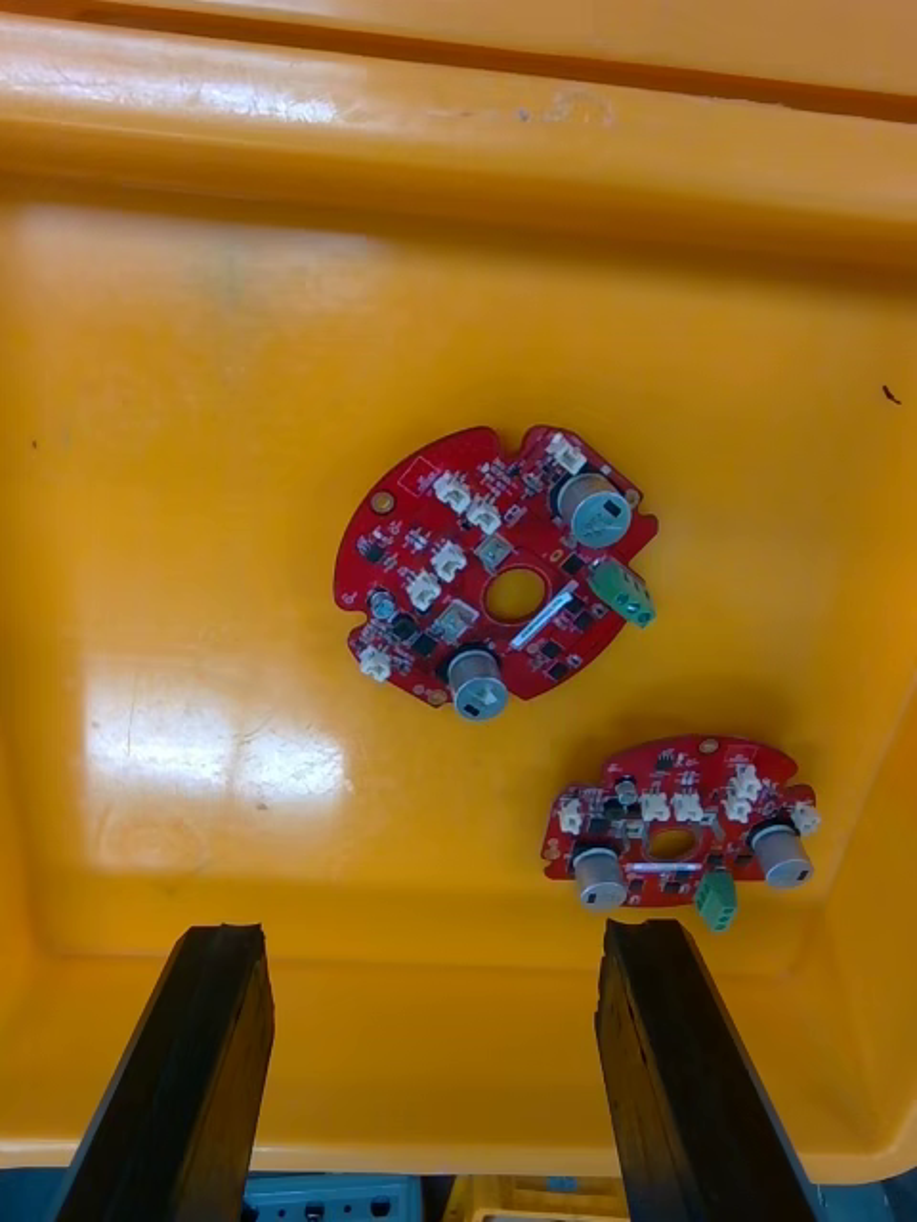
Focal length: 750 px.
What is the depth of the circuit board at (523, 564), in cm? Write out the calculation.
Real size: about 8.5 cm
Edge pixels: (334, 570), (626, 562)
Size in pixels = sqrt((626 - 334)^2 + (570 - 562)^2) = 292 px
Depth = focal length * real size / size in pixels = 750 * 8.5 / 292 = 21.8 cm
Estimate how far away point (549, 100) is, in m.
0.12
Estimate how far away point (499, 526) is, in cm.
20.1
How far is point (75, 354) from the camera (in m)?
0.20
